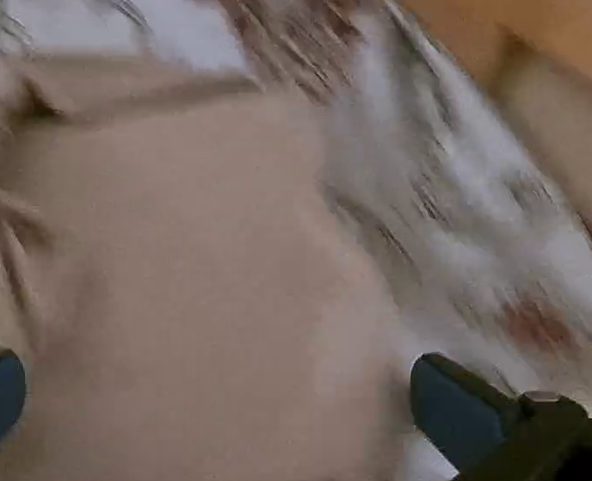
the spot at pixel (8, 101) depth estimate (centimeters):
22.6
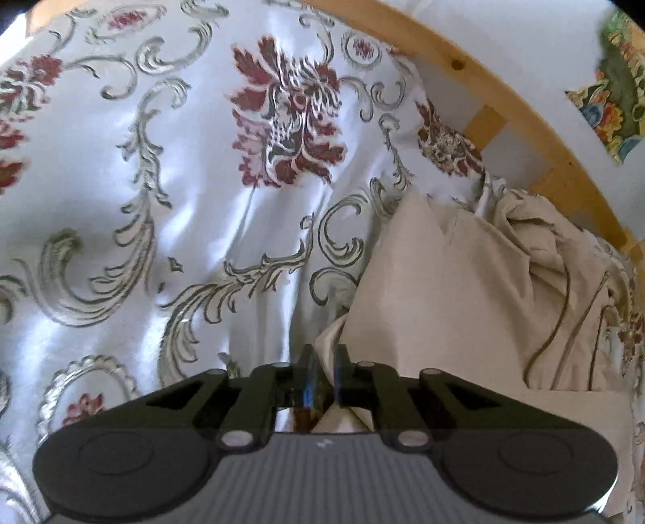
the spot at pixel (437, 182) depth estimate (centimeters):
36.0
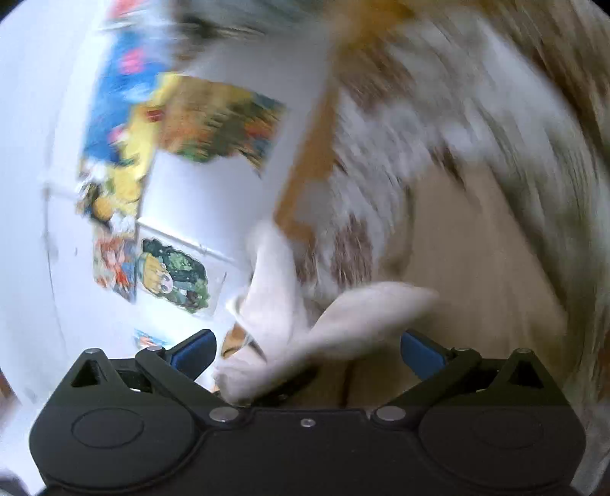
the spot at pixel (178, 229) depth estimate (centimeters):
92.0
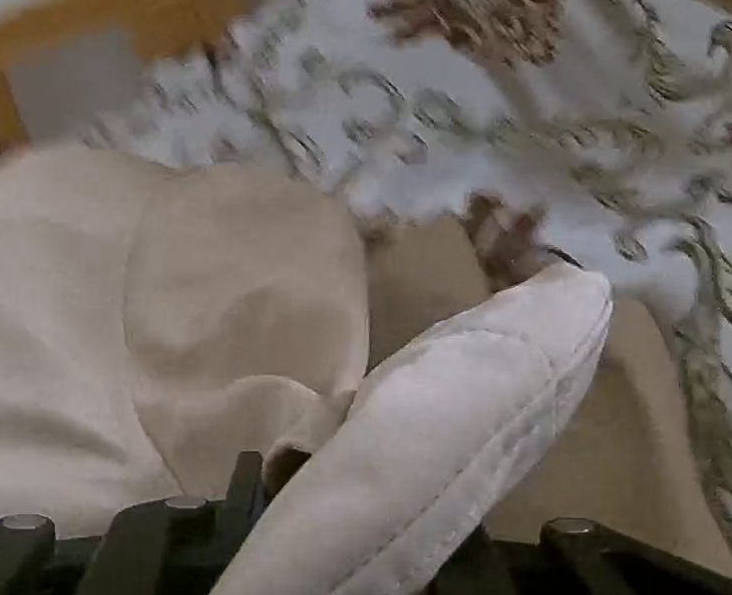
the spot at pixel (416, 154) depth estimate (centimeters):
43.1
